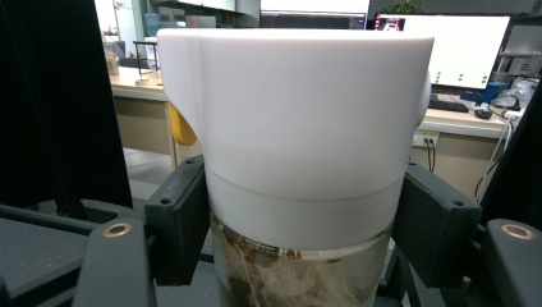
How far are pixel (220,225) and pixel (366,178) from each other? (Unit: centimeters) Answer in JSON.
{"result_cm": 4.1}

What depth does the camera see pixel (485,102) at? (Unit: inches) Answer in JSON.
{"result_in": 60.9}

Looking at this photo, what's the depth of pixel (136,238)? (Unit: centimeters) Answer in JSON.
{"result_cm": 6.3}

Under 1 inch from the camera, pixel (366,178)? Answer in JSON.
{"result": false}

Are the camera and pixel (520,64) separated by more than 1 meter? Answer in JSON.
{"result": true}

